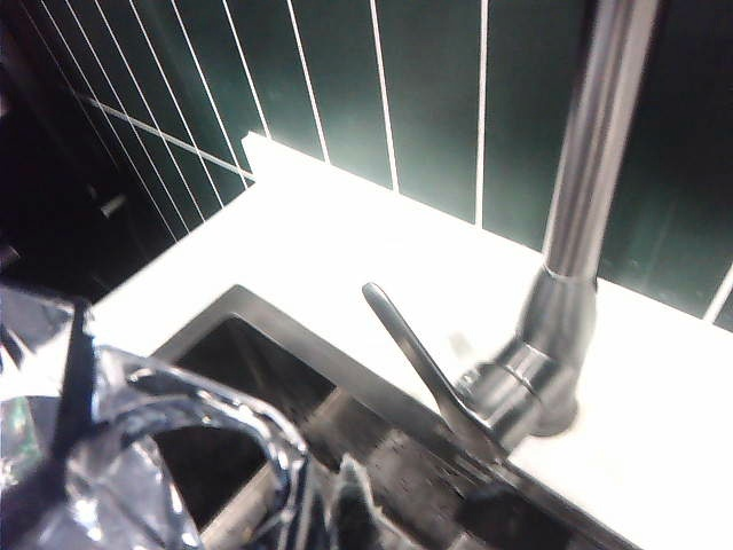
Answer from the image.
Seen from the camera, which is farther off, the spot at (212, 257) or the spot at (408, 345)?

The spot at (212, 257)

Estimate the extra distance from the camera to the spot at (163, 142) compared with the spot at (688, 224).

Approximately 40.9 cm

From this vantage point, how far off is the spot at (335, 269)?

Approximately 45.5 cm

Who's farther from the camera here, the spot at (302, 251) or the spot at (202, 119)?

The spot at (202, 119)

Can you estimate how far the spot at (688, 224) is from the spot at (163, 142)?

Approximately 61.8 cm

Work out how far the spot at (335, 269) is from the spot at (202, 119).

Approximately 25.4 cm

